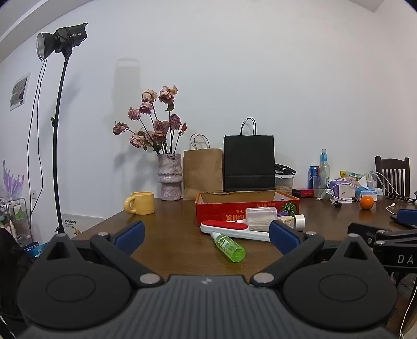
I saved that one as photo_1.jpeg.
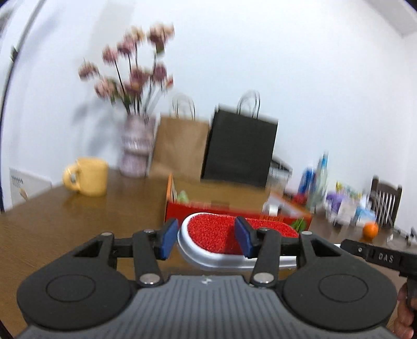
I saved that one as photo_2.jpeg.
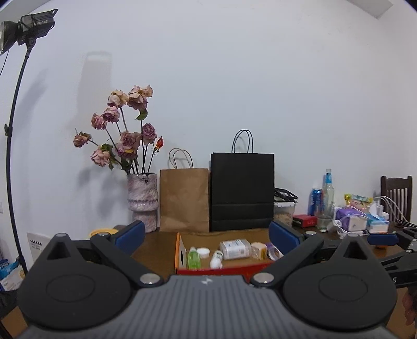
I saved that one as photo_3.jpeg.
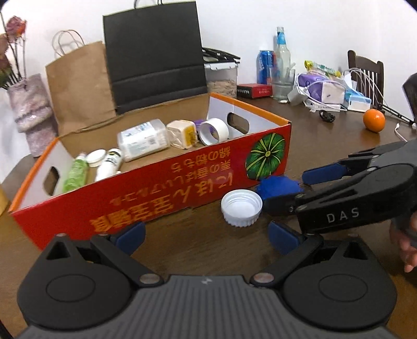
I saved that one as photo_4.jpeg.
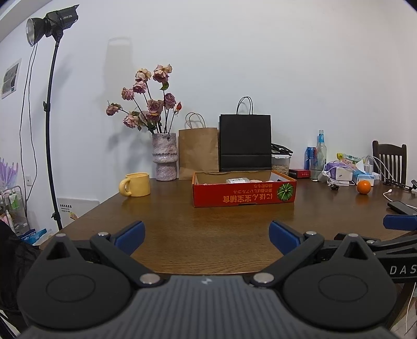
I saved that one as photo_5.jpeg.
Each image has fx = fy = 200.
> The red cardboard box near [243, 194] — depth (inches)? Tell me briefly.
22.2 inches.
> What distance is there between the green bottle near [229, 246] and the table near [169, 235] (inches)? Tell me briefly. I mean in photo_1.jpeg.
It's about 7.9 inches.
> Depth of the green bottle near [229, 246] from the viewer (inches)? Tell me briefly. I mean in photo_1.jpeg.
14.2 inches, roughly.
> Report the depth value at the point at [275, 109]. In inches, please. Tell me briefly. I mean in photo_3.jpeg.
It's about 33.4 inches away.
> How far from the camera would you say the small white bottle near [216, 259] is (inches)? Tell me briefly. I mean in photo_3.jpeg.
18.8 inches, roughly.
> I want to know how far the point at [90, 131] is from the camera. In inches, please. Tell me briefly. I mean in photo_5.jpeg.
Close to 41.1 inches.
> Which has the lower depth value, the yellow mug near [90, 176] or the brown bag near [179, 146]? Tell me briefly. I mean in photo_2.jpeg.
Pretty sure it's the yellow mug.
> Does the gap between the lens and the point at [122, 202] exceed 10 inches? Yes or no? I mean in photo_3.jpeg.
Yes
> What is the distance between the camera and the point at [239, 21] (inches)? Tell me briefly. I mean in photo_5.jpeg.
About 35.5 inches.
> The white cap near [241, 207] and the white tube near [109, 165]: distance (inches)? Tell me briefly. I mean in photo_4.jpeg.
Roughly 7.6 inches.
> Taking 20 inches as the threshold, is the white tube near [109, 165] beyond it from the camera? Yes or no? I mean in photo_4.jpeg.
No
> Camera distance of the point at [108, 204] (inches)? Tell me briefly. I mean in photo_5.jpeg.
About 23.3 inches from the camera.
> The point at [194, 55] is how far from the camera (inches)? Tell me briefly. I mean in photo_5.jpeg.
The depth is 37.5 inches.
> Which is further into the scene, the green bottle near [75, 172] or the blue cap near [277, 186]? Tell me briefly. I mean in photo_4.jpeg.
The green bottle is further away.
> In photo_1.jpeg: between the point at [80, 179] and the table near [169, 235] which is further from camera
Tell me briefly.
The point at [80, 179] is further away.
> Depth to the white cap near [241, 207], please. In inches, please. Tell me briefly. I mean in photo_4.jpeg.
It's roughly 7.2 inches from the lens.
